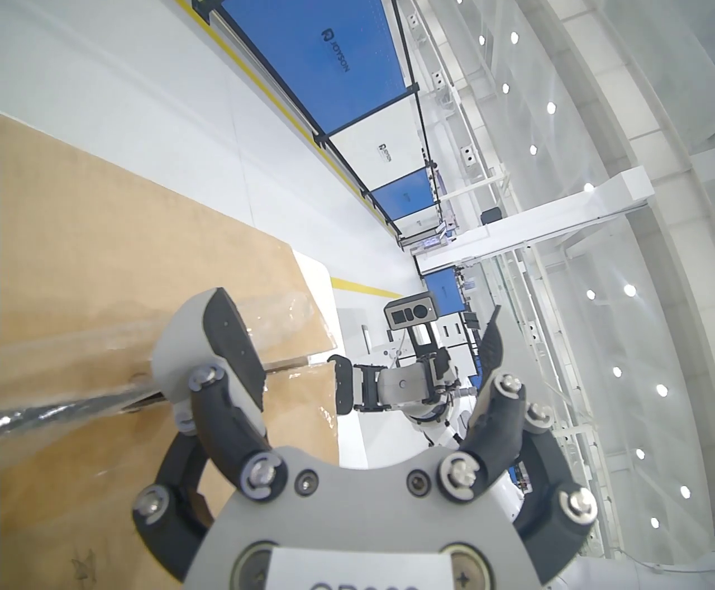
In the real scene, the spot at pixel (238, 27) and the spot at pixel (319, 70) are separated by 63 centimeters, point to point.
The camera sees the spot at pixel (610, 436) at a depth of 508 centimeters.
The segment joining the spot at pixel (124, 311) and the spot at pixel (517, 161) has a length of 711 centimeters.
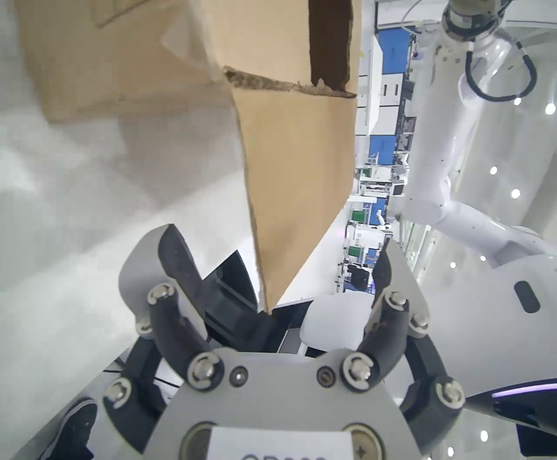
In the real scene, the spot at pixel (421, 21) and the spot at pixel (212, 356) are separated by 605 centimeters, point to point.
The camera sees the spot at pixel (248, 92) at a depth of 8 centimeters.
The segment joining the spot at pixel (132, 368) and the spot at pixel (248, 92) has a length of 11 centimeters.
